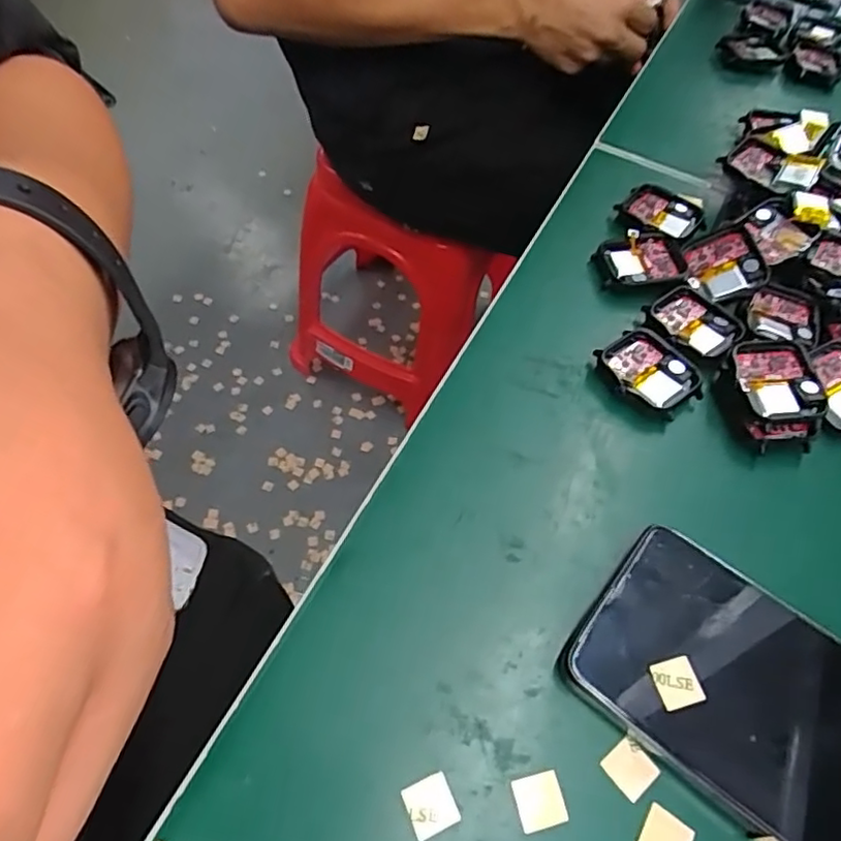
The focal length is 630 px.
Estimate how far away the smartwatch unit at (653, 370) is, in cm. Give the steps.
Opposite edges: (614, 340), (683, 402)
Actual span ≈ 4.6 cm
Apparent span = √((683 - 614)² + (402 - 340)²) = 93 px
Depth = focal length · actual span / apparent span = 630 · 4.6 / 93 = 31.2 cm
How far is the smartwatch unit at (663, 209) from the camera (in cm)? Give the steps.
Opposite edges: (615, 204), (699, 228)
Actual span ≈ 5.2 cm
Apparent span = √((699 - 615)² + (228 - 204)²) = 87 px
Depth = focal length · actual span / apparent span = 630 · 5.2 / 87 = 37.7 cm
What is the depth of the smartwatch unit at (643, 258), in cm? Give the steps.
Opposite edges: (590, 261), (680, 251)
Actual span ≈ 5.0 cm
Apparent span = √((680 - 590)² + (261 - 251)²) = 91 px
Depth = focal length · actual span / apparent span = 630 · 5.0 / 91 = 34.6 cm
